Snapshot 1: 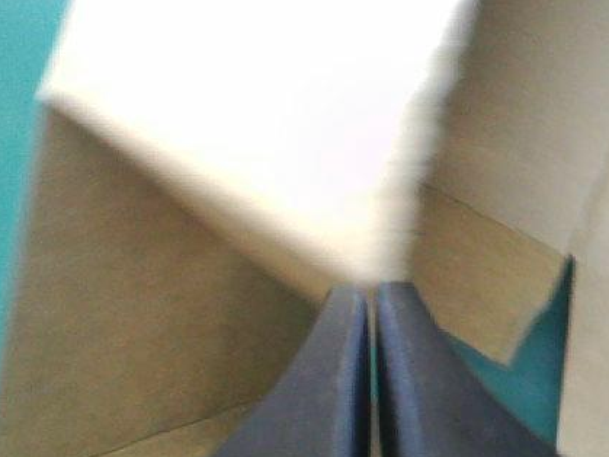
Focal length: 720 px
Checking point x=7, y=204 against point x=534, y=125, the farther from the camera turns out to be point x=7, y=204.
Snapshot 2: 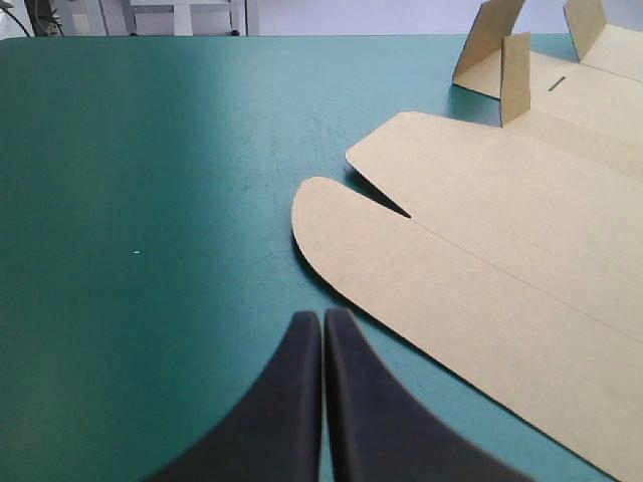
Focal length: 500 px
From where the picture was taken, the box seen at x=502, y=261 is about 392 mm away.
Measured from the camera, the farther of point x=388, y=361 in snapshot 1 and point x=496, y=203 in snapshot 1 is point x=496, y=203 in snapshot 1.
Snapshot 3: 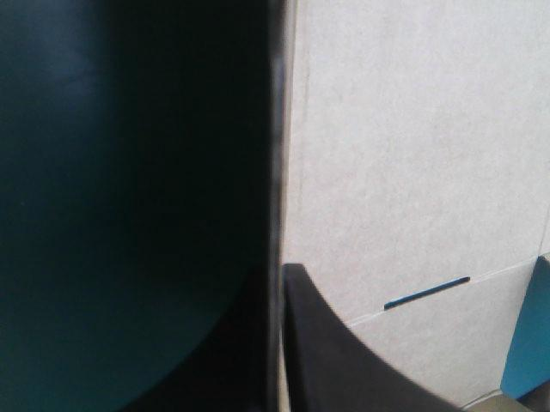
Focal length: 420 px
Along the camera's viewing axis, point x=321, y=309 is 90 mm out.
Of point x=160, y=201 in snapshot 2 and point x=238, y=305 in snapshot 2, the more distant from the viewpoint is point x=160, y=201 in snapshot 2.
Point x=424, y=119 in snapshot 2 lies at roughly 561 mm from the camera.
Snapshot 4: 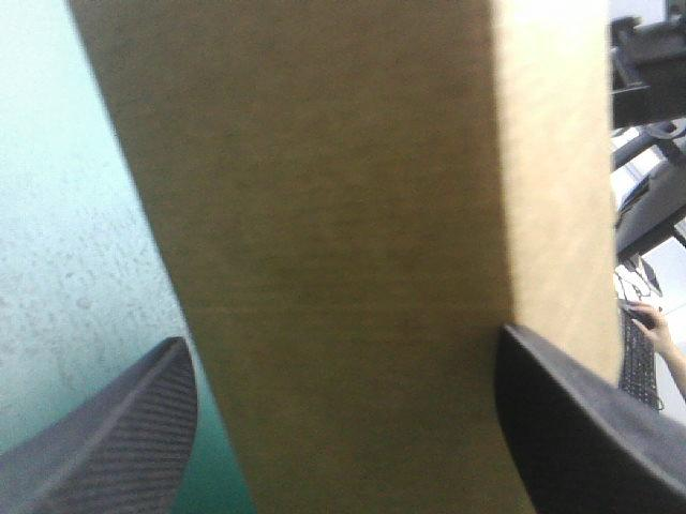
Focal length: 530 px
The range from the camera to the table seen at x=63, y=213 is 417 mm.
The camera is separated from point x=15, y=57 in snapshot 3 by 109 mm.
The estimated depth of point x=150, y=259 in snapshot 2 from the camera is 379 mm.
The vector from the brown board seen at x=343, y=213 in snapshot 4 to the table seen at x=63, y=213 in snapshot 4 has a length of 367 mm.
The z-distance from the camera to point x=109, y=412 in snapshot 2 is 286 mm.
